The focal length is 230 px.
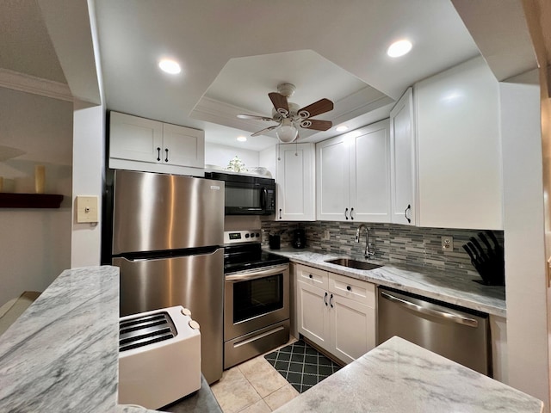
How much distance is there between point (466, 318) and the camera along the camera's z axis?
1.21 m

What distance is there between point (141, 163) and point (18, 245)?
38.2 inches

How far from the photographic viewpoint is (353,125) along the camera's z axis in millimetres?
2180

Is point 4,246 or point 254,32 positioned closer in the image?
point 254,32

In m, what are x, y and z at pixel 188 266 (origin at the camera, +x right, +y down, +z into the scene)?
(-0.66, 0.46, 1.77)

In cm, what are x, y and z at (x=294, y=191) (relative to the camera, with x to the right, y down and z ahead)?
(23, -18, 272)

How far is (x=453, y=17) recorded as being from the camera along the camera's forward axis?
1.01 metres

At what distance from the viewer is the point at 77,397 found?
309 mm

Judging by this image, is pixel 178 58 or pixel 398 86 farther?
pixel 398 86

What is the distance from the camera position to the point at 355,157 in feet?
7.47

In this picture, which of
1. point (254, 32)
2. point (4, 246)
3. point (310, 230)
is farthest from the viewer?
point (310, 230)

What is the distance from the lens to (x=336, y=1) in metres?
0.90

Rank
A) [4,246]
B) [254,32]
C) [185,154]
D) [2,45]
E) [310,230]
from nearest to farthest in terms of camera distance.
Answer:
[254,32] < [2,45] < [4,246] < [185,154] < [310,230]

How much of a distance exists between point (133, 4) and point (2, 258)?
5.99ft

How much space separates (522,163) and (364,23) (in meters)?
0.95

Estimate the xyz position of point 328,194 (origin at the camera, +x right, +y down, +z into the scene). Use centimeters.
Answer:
(58, -14, 254)

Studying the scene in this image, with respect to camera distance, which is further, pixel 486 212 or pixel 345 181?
pixel 345 181

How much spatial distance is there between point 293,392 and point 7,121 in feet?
9.08

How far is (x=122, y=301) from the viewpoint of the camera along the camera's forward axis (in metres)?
1.51

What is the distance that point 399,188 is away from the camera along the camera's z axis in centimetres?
178

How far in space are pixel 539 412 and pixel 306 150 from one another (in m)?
2.50

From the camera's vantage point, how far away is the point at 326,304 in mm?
2033

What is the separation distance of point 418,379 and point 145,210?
168 centimetres
